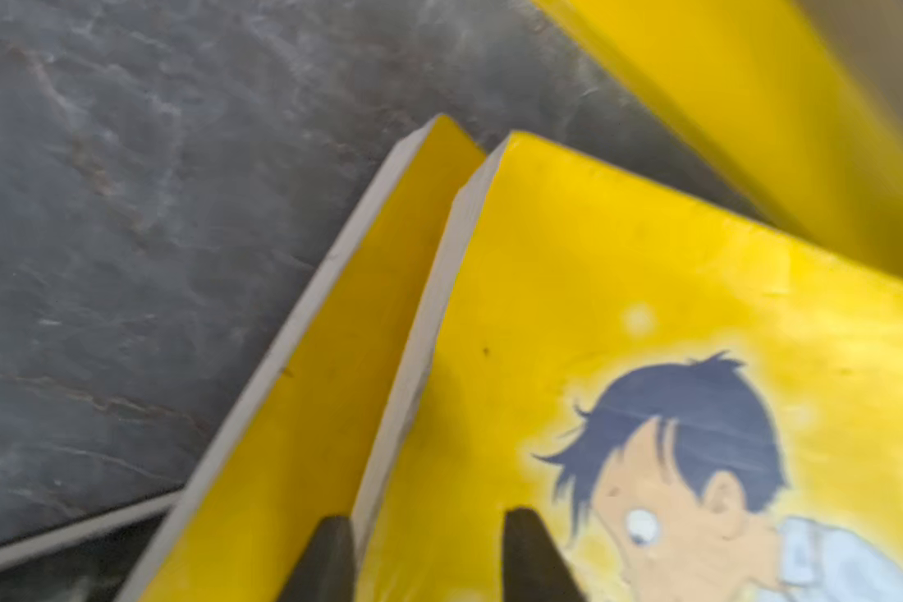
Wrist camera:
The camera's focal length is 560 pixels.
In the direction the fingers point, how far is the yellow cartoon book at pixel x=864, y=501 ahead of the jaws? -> 24 millimetres
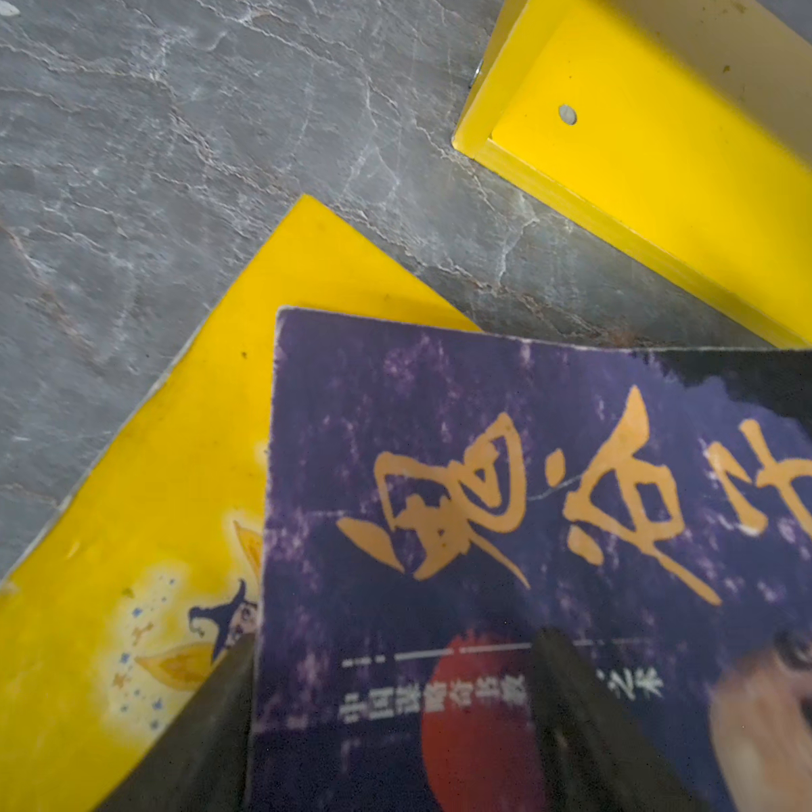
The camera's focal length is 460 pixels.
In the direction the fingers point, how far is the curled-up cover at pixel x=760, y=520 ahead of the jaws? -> 30 millimetres
